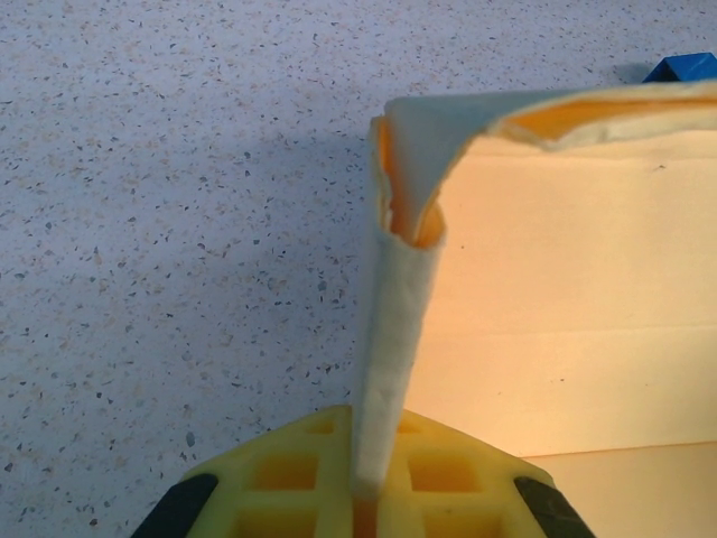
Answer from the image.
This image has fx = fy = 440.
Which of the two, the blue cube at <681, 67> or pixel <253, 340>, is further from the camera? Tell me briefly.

The blue cube at <681, 67>.

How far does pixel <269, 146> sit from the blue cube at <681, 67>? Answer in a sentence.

They're about 256 mm apart.

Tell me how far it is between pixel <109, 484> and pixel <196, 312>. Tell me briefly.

73 mm

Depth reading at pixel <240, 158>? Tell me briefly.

231 mm or so.

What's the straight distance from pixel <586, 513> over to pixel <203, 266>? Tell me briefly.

Estimated: 174 mm.

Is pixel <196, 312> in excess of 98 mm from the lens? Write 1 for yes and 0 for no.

1

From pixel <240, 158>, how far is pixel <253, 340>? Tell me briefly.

Close to 99 mm.

